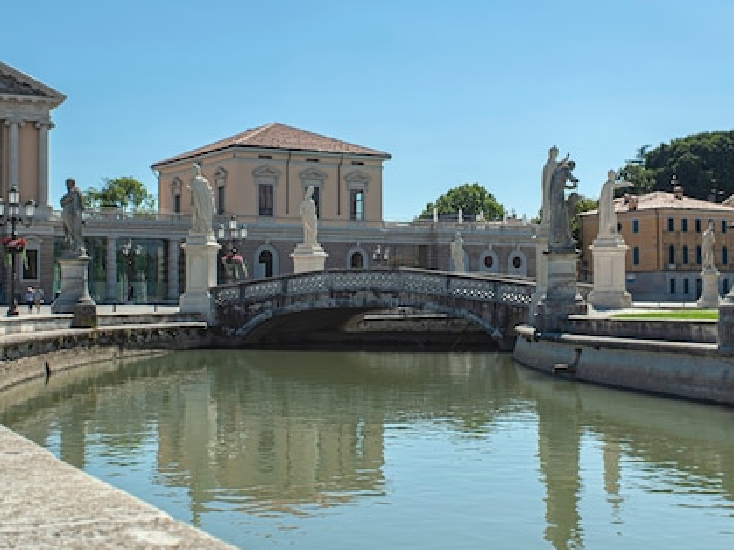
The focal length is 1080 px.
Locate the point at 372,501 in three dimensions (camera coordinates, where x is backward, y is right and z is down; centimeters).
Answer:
(-1104, 5, 230)

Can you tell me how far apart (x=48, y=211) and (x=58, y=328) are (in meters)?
33.3

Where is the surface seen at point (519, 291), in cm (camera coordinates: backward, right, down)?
(-3111, 433, 47)

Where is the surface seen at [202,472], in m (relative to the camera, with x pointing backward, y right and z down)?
(-12.77, -1.94, 2.33)

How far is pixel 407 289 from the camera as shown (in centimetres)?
3361

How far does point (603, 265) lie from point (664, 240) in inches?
1542

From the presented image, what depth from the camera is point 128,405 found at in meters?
19.5

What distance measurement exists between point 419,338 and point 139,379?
586 inches

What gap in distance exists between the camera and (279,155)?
65.5 meters

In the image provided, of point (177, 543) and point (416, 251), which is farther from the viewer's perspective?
point (416, 251)

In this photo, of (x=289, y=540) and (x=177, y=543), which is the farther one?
(x=289, y=540)

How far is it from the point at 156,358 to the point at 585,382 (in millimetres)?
13464

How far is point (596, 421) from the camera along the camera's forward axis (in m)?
17.3

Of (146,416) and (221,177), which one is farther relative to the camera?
(221,177)

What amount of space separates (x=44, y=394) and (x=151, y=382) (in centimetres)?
356

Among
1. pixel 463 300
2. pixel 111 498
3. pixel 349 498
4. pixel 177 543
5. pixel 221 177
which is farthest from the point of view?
pixel 221 177

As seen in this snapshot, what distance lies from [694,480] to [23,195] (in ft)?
169

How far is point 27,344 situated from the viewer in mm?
22371

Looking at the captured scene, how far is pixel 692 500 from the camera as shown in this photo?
11.2 metres

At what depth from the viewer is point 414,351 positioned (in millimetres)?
35756

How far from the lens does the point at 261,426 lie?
1695 centimetres

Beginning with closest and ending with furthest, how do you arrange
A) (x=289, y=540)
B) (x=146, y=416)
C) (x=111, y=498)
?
(x=111, y=498), (x=289, y=540), (x=146, y=416)

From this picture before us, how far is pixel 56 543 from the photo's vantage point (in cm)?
259
